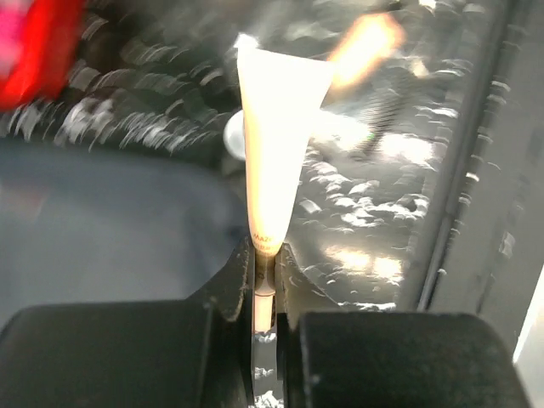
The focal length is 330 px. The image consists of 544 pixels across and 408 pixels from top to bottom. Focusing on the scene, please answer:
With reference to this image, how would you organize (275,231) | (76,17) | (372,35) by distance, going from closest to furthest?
(275,231) < (372,35) < (76,17)

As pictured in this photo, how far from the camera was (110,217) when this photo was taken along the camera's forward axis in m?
0.35

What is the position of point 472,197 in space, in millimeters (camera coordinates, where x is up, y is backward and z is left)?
(11, -371, -224)

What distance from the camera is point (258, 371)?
39.7 centimetres

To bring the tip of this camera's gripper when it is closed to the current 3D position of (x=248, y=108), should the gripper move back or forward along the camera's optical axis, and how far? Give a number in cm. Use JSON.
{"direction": "back", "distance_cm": 4.2}

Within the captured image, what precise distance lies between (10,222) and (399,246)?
16.78 inches

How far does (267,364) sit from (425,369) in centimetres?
40.6

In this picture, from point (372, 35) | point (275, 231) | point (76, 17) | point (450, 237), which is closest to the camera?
point (275, 231)

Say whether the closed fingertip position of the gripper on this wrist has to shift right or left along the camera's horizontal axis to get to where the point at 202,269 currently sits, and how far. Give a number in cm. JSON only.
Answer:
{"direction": "left", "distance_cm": 7.1}

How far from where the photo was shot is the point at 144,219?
354mm

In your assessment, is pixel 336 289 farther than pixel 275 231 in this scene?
Yes

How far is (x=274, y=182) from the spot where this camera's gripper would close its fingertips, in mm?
42

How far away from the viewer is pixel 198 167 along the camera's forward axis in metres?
0.35

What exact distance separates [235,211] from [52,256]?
208mm

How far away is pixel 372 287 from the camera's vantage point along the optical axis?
1.268 ft

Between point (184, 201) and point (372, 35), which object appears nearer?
point (372, 35)

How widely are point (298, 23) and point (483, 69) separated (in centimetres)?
20.3

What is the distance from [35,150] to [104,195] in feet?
0.27

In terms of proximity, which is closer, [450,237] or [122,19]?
[122,19]

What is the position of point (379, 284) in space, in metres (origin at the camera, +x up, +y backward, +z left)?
(-0.090, -0.386, -0.124)

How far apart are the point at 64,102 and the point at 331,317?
0.39 metres

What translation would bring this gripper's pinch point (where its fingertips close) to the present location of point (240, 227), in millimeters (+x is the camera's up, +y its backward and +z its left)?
(-1, -185, 31)

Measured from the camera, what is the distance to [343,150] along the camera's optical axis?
1.174ft

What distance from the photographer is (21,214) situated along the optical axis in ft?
1.14

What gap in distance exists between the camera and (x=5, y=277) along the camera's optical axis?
36.0cm

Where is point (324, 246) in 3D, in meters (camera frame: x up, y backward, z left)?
(-0.045, -0.375, -0.058)

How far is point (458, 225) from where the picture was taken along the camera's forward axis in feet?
1.24
